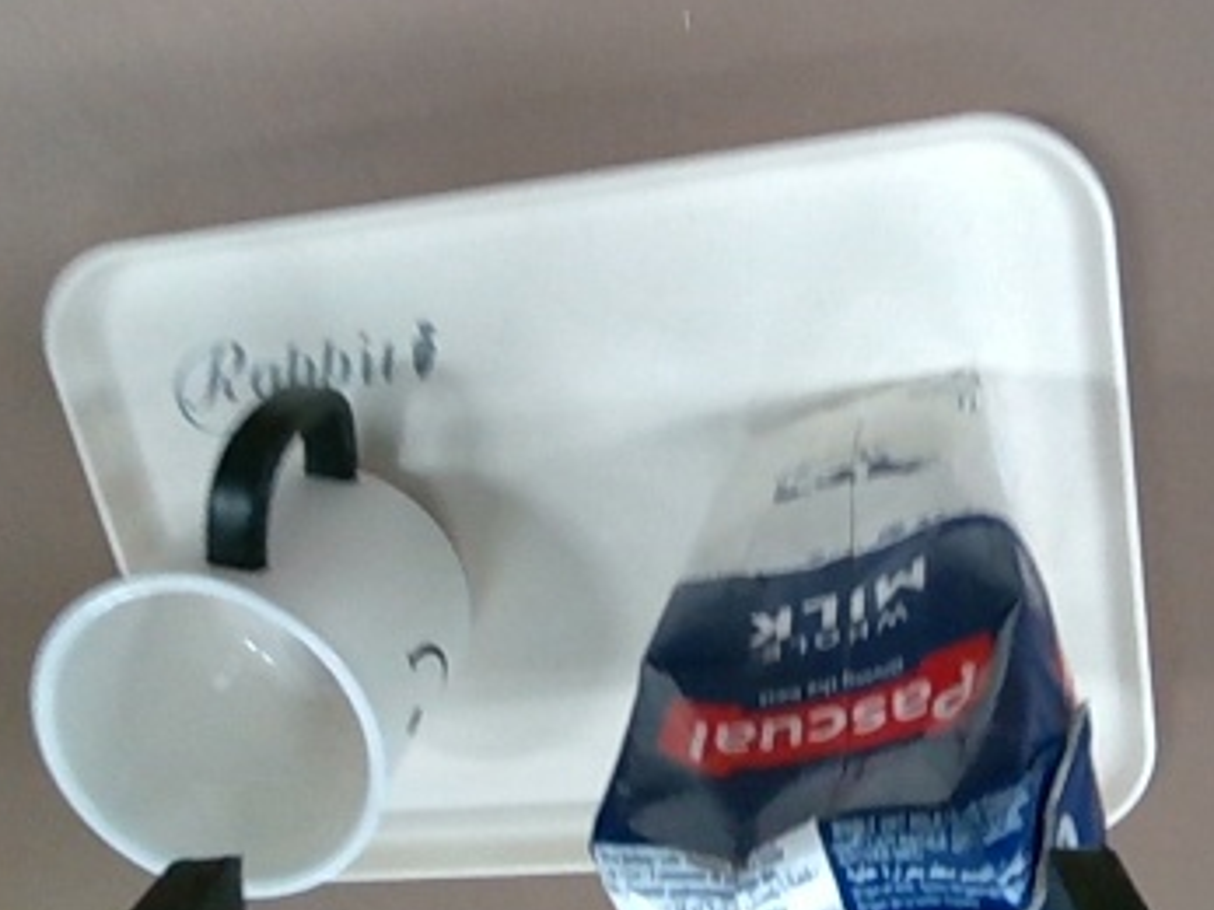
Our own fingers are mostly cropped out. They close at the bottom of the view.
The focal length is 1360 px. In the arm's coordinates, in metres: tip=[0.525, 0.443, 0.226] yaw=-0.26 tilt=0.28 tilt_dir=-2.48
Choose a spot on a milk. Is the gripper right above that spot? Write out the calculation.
Milk: at (841, 834)
Where the gripper would land: (825, 335)
Error right in the image ≈ 0.021 m
Error up in the image ≈ -0.010 m
Image right, in the arm's axes = (cos(yaw), sin(yaw)) = (cos(-0.26), sin(-0.26)) = (0.966, -0.257)
Image up, in the arm's axes = (-sin(yaw), cos(yaw)) = (0.257, 0.966)
Move = error right * image right + error up * image up = 0.021 * (0.966, -0.257) + (-0.010) * (0.257, 0.966) = (0.018, -0.015) m
Target = tip + move = (0.525, 0.443) + (0.018, -0.015) = (0.543, 0.428) m
Distance to move = sqrt(0.018^2 + (-0.015)^2) = 0.023 m
Lined up (within 0.02 m)? 0.023 >= 0.02, so no
